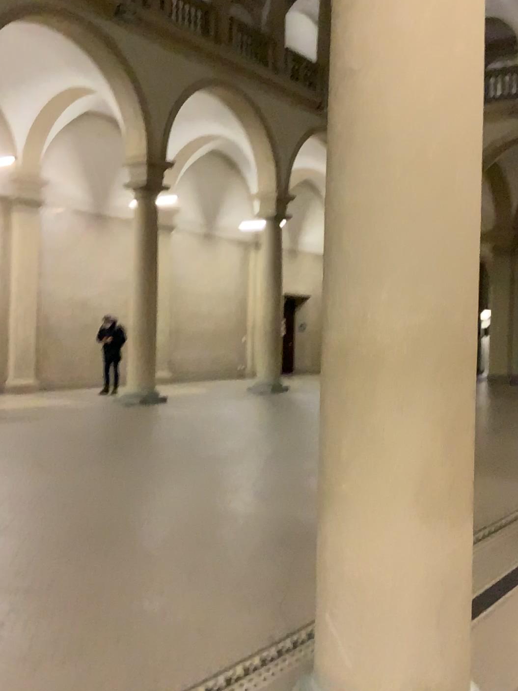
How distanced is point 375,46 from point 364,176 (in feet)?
1.37

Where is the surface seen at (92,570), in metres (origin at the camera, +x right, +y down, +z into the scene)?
(-0.95, 1.27, 4.54)

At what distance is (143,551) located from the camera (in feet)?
16.0

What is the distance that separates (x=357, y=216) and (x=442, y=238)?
0.92 feet

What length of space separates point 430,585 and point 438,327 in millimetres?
821

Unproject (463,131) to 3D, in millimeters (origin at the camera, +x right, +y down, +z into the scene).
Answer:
(663, -691, 2497)

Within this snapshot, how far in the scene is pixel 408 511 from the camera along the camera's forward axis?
248 cm

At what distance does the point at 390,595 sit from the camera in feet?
8.20

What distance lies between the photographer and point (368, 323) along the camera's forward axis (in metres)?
2.49

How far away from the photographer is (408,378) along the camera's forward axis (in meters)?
2.47

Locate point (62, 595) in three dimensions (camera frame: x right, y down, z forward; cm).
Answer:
(-101, 130, 415)

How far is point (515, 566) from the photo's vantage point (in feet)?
15.8

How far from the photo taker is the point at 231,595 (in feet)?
13.8

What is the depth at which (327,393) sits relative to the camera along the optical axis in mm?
2598

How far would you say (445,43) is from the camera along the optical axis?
8.07ft
